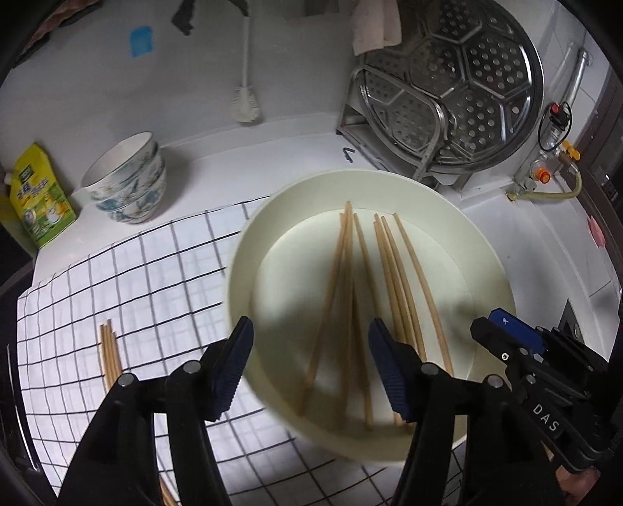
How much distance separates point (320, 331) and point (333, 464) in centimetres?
14.0

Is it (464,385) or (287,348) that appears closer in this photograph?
(464,385)

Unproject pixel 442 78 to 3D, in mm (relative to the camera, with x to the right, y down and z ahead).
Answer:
(176, -244, 210)

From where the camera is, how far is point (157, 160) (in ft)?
0.77

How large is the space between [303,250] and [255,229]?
6.6 centimetres

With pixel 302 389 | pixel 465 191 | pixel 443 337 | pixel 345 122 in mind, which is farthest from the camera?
pixel 345 122

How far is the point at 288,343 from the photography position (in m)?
0.20

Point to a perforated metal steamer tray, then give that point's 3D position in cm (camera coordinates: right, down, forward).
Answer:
[459,85], at (19.0, -22.5, 19.7)

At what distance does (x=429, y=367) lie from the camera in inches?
2.88

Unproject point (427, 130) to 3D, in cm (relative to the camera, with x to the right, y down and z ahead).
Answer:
(16.3, -18.3, 26.8)

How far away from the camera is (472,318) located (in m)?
0.23

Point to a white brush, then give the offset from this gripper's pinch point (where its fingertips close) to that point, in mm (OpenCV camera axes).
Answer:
(245, 101), offset (-104, -286, 174)

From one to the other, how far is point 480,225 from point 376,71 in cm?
32.7

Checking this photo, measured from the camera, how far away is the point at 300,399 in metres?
0.18

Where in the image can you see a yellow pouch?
(35, 198)

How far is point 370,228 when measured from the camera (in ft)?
0.93

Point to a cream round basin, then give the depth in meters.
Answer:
[249,249], 0.205 meters

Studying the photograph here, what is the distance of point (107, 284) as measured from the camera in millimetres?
219

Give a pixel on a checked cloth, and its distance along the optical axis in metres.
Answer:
[156, 280], 0.237 metres

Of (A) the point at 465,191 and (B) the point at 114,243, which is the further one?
(A) the point at 465,191

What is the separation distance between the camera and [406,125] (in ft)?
0.98

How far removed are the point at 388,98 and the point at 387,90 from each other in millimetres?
15
